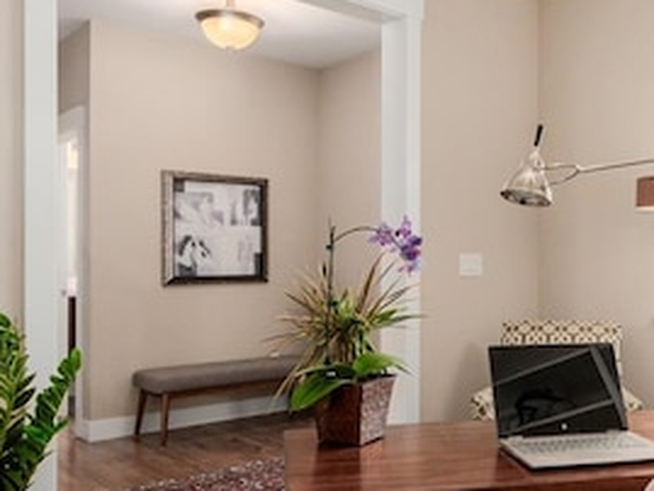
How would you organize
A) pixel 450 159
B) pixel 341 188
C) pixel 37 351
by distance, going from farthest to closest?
pixel 341 188 → pixel 450 159 → pixel 37 351

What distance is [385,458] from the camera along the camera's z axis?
1542mm

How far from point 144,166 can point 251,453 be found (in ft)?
6.87

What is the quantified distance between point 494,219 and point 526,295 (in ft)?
1.65

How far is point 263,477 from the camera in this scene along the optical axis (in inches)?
158

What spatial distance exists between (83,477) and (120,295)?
1.34 meters

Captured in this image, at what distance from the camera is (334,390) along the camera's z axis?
165 centimetres

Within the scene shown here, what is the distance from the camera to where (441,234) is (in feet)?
12.0

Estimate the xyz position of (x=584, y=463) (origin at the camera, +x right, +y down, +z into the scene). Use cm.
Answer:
(53, 45, 138)

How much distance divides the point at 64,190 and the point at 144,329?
1739 millimetres

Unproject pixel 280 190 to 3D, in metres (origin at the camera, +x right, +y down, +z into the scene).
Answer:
(-0.32, -0.42, 5.84)

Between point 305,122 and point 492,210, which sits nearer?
point 492,210

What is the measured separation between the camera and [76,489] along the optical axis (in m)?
3.94

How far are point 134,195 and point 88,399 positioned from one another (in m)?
1.39

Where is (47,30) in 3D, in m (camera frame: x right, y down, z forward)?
(-0.91, -0.72, 2.69)

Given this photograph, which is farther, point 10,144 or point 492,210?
point 492,210

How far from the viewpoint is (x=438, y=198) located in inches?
145

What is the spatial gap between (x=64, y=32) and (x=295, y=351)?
2.75 meters

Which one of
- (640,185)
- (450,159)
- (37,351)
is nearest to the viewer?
(37,351)

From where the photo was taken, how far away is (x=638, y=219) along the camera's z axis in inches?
139

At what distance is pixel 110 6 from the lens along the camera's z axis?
4.80m

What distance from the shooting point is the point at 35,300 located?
263 cm

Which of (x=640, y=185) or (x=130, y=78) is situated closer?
(x=640, y=185)
